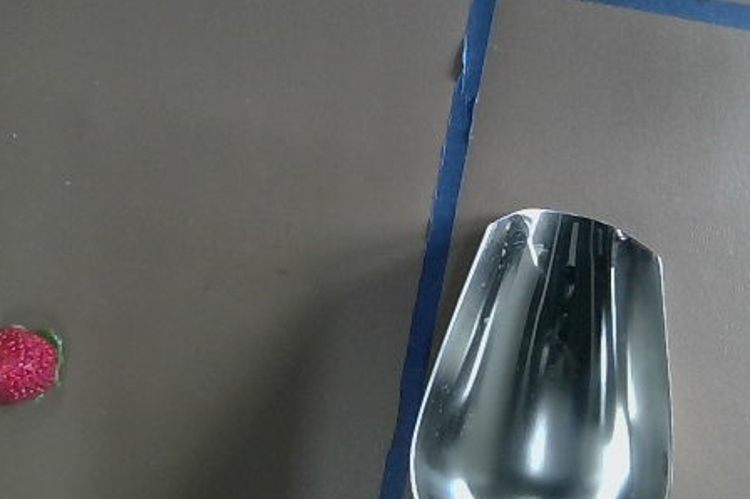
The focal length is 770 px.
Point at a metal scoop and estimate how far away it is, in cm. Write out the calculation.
Location: (548, 414)
Edges: (410, 445), (670, 445)
Size in the image = 670 - 410 = 260 px
True size ~ 10.1 cm
Distance = focal length * true size / size in the image = 770 * 10.1 / 260 = 29.9 cm
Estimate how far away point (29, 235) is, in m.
0.33
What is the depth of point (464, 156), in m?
0.32
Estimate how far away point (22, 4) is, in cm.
32.0
